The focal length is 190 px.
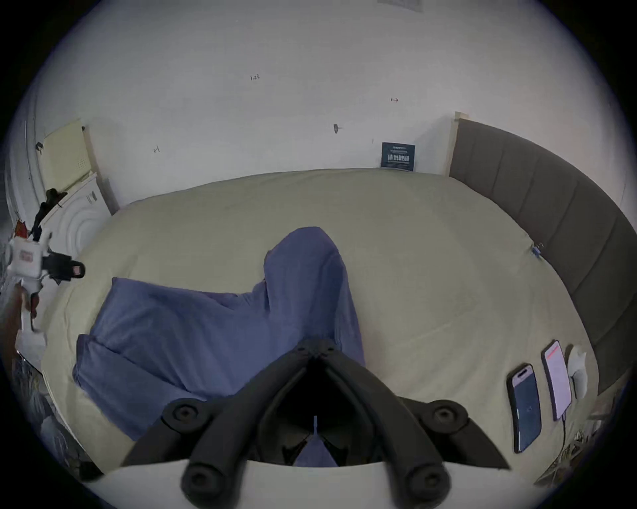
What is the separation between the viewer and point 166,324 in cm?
19.6

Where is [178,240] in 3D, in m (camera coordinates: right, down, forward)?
(-0.386, -0.039, 0.425)

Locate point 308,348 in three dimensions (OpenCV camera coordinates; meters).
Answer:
(-0.005, 0.049, 0.091)

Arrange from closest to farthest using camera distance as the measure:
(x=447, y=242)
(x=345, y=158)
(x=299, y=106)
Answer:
(x=447, y=242) < (x=299, y=106) < (x=345, y=158)

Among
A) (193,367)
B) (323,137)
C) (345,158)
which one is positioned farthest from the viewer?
(345,158)

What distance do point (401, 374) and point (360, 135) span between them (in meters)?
0.892

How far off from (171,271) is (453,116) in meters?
1.280

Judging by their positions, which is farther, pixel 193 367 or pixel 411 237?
pixel 411 237

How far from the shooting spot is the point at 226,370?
0.178 m

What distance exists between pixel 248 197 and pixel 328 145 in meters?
0.455

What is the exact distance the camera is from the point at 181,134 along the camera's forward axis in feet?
2.145

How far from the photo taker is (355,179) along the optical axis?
667 millimetres

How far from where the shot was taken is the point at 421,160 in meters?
0.799

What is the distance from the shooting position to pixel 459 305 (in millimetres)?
245

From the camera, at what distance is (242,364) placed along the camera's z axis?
18.2cm

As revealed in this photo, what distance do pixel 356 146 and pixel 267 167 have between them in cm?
43.5

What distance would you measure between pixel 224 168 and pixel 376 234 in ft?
2.710

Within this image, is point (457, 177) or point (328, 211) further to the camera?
point (457, 177)

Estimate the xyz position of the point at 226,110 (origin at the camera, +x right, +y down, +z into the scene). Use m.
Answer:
(-0.419, -0.653, 0.621)

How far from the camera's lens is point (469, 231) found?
375 mm

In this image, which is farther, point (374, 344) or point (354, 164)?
point (354, 164)

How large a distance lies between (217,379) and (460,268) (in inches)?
17.06

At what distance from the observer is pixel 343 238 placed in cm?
39.1
